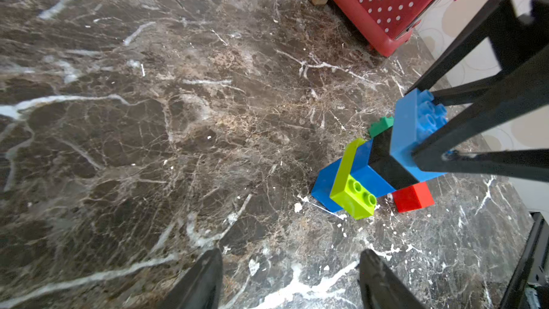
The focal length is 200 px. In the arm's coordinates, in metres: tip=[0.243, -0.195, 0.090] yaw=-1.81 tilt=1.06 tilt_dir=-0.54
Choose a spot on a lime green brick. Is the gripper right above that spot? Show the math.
Lime green brick: pixel (353, 197)
Where the gripper would land: (239, 263)
Error right in the picture ≈ 0.069 m
Error up in the picture ≈ 0.042 m
Picture right, in the arm's axes = (cos(yaw), sin(yaw)) = (cos(-1.81), sin(-1.81)) = (-0.237, -0.972)
Picture up, in the arm's axes = (-sin(yaw), cos(yaw)) = (0.972, -0.237)
Move = error right × picture right + error up × picture up = 0.069 × (-0.237, -0.972) + 0.042 × (0.972, -0.237) = (0.024, -0.077) m
Target = tip + move = (0.243, -0.195) + (0.024, -0.077) = (0.267, -0.272) m
Distance to move = √(0.024² + (-0.077)²) = 0.081 m
Lined up (within 0.02 m)? 0.081 ≥ 0.02, so no
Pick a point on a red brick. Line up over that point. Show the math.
Red brick: pixel (413, 197)
Where the gripper would land: (239, 263)
Error right in the picture ≈ 0.202 m
Error up in the picture ≈ 0.068 m
Picture right, in the arm's axes = (cos(yaw), sin(yaw)) = (cos(-1.81), sin(-1.81)) = (-0.237, -0.972)
Picture up, in the arm's axes = (-sin(yaw), cos(yaw)) = (0.972, -0.237)
Move = error right × picture right + error up × picture up = 0.202 × (-0.237, -0.972) + 0.068 × (0.972, -0.237) = (0.018, -0.212) m
Target = tip + move = (0.243, -0.195) + (0.018, -0.212) = (0.261, -0.407) m
Distance to move = √(0.018² + (-0.212)²) = 0.213 m
Lined up before the move (within 0.02 m)? 0.213 ≥ 0.02, so no
